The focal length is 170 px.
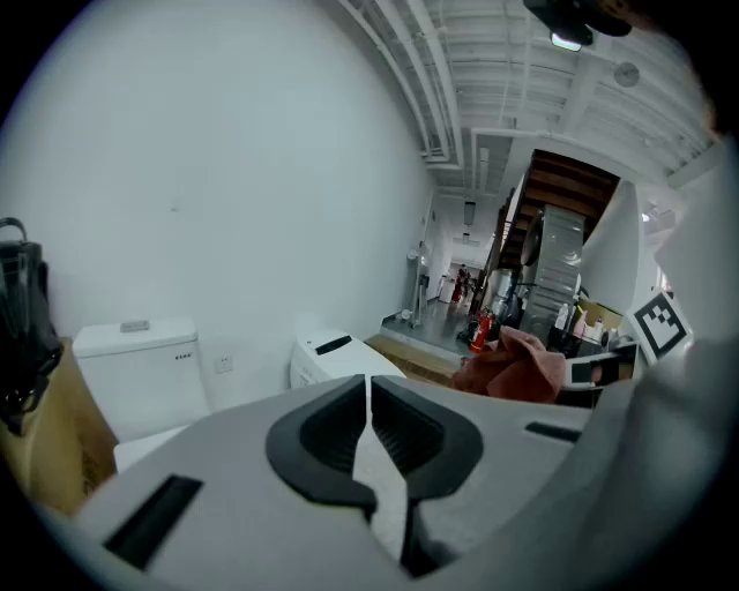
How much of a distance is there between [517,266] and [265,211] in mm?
3833

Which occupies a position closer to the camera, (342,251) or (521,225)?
(342,251)

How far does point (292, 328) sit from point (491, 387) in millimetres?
962

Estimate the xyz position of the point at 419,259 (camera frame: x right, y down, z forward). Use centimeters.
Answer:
(63.7, -43.1, 209.1)

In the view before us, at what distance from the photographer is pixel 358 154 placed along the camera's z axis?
3.199 feet

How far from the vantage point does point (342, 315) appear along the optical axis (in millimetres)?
1320

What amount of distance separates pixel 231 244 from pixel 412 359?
5.342 ft

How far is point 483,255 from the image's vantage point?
14.659ft

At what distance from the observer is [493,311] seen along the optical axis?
222.9 cm

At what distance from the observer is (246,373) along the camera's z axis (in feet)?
2.340

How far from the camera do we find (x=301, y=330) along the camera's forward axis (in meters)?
0.991

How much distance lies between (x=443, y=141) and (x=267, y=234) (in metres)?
2.113

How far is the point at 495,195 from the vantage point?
251.3cm

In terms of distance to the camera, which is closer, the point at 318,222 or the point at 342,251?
the point at 318,222

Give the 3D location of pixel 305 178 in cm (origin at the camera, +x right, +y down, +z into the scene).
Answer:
(-30.7, -56.4, 73.2)

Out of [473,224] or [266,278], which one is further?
[473,224]

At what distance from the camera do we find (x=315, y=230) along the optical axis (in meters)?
0.894

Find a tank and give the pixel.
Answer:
[132,369]
